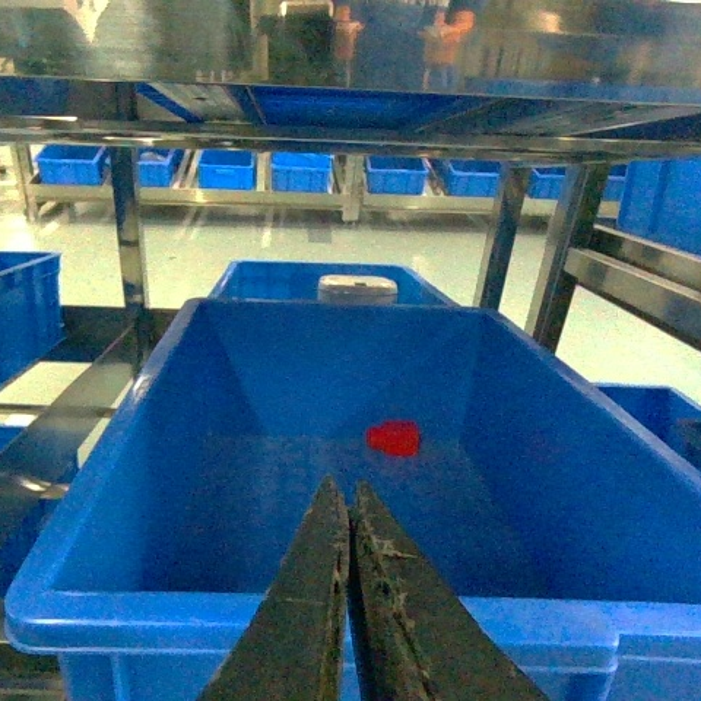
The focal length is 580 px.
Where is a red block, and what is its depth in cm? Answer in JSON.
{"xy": [395, 435], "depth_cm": 68.9}
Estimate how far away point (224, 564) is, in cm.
51.2
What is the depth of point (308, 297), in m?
1.100
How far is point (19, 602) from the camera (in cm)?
22.8
